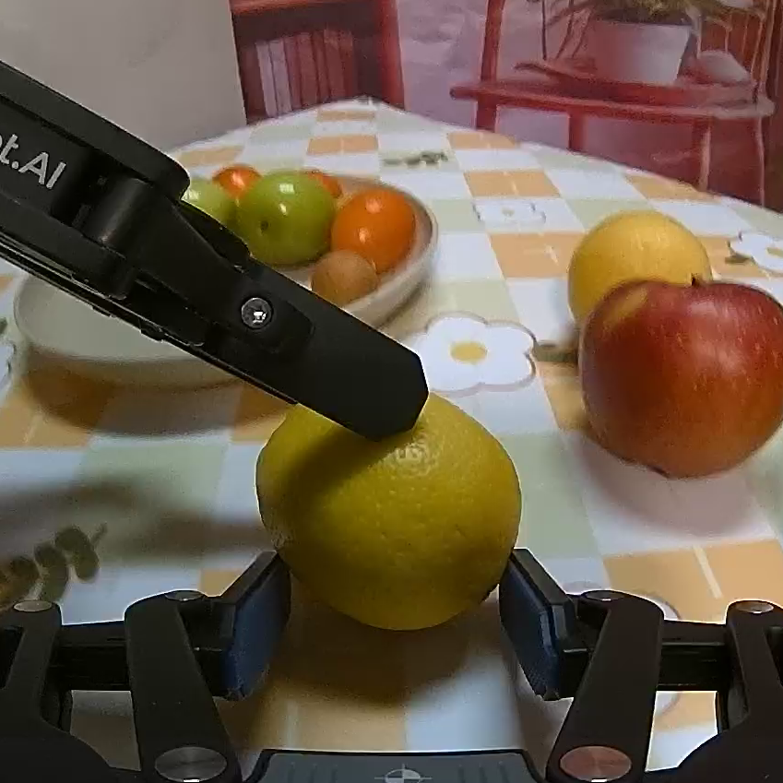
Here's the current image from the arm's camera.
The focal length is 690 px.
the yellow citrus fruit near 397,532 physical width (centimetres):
5.0
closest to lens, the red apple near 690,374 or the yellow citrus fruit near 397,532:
yellow citrus fruit
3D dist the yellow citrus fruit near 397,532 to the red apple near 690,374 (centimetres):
9.5
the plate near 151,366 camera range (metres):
0.229
